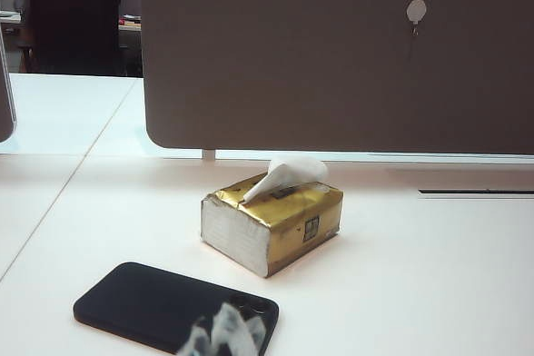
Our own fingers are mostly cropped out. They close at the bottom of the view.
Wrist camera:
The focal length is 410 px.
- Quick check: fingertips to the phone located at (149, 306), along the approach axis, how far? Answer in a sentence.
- The axial distance from the jaws to the phone located at (149, 306) is 19.2 cm.
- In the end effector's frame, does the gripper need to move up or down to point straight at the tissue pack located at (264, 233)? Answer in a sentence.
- For pointing at the tissue pack located at (264, 233), the required vertical shift in the gripper's frame is down.
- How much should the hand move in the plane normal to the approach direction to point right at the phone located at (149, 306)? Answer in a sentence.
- To line the gripper up with the phone located at (149, 306) in its own frame, it should move 7.9 cm left and 17.6 cm down.
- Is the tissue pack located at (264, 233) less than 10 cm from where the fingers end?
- No.
